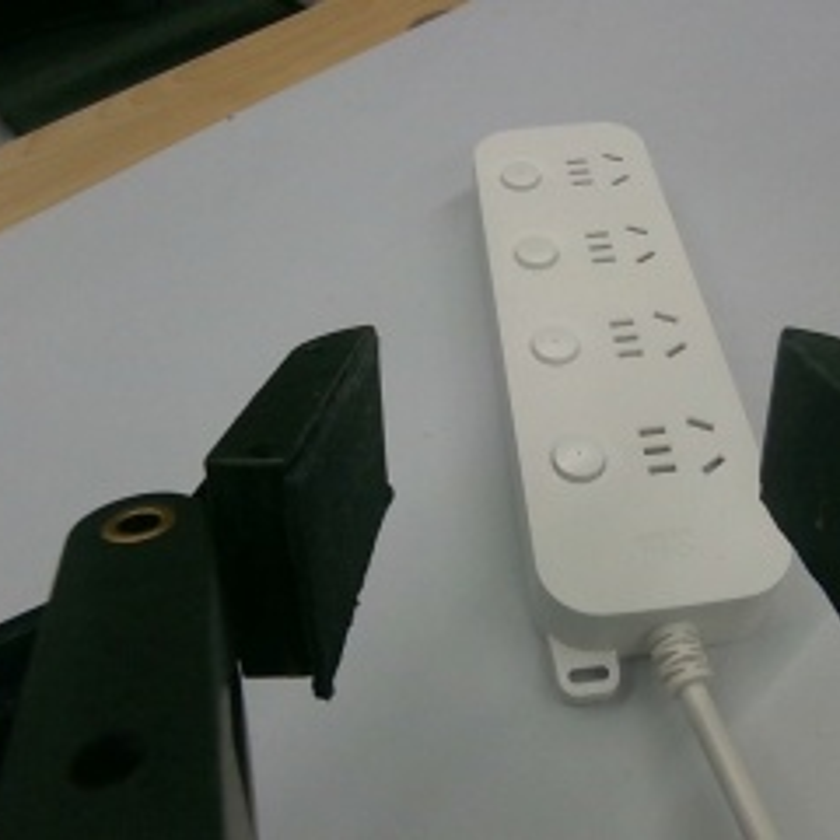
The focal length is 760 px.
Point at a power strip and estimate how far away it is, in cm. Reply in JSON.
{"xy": [659, 544], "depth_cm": 19.9}
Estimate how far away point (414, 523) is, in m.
0.239
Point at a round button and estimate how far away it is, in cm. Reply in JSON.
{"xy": [575, 449], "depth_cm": 21.5}
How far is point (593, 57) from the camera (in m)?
0.395
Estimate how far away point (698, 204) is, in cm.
32.5
